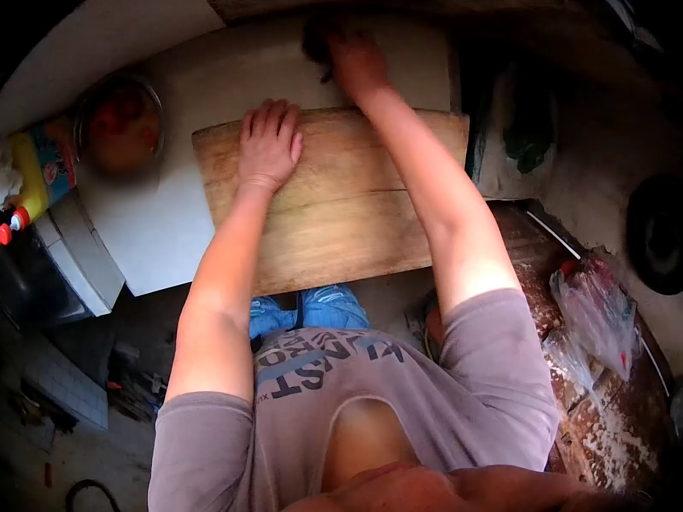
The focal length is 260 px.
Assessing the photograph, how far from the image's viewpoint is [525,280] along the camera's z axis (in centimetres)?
68.4

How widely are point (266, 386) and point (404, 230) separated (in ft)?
1.398

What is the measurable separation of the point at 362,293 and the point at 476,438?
145.1 cm

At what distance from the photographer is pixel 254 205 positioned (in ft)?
1.124

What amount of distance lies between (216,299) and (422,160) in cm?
27.3

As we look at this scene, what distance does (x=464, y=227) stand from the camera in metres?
0.255

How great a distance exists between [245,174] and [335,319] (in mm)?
403

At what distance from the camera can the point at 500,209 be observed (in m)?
1.122

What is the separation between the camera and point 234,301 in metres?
0.266

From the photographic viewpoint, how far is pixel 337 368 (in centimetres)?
22.7

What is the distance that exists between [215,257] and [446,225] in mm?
261

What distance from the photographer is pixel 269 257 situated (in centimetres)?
50.7

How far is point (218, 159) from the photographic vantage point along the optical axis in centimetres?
36.8

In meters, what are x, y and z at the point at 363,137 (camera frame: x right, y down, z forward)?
(0.039, -0.198, 0.407)

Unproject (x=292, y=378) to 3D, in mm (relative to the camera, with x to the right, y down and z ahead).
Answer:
(-46, 118, 231)

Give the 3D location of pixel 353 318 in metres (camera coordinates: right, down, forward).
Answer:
(0.031, 0.153, 0.636)

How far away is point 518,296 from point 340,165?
344mm

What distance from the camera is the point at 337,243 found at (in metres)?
0.529
